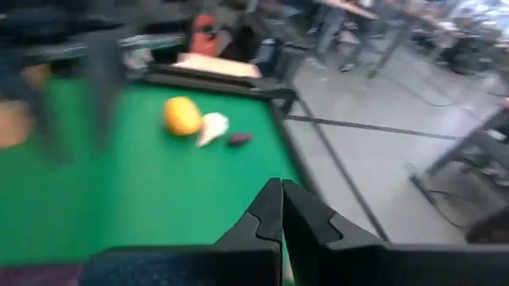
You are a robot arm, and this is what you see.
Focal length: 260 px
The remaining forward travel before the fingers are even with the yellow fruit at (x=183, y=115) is 33.2 cm.
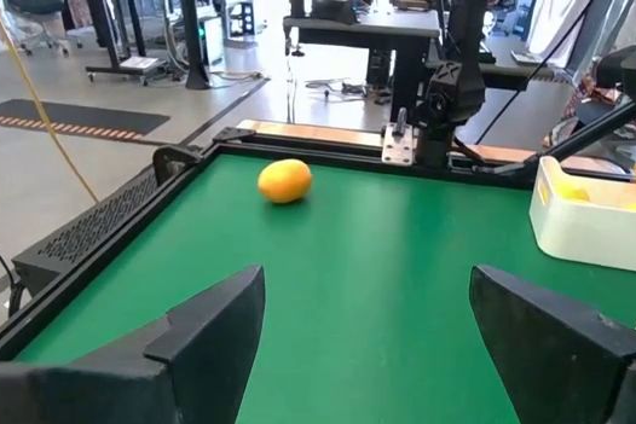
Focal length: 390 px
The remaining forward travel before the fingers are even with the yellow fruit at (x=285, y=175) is 42.8 cm.
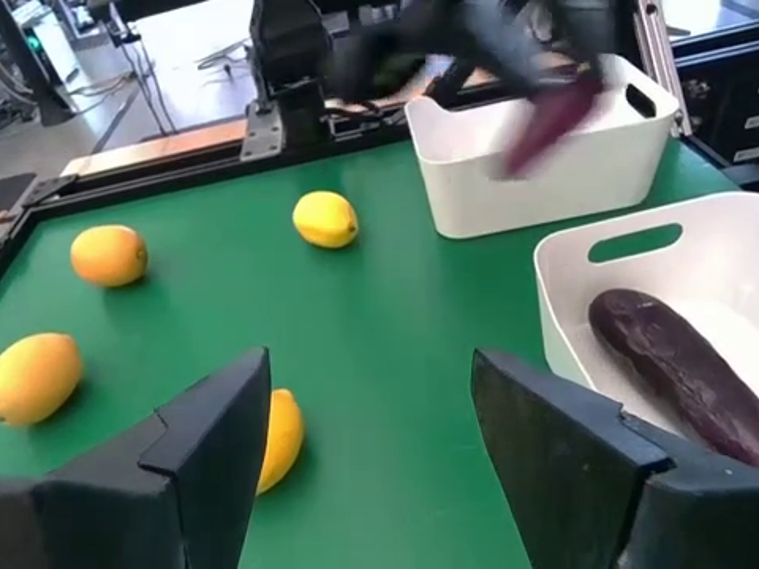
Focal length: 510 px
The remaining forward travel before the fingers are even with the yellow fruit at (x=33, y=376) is 23.0 cm.
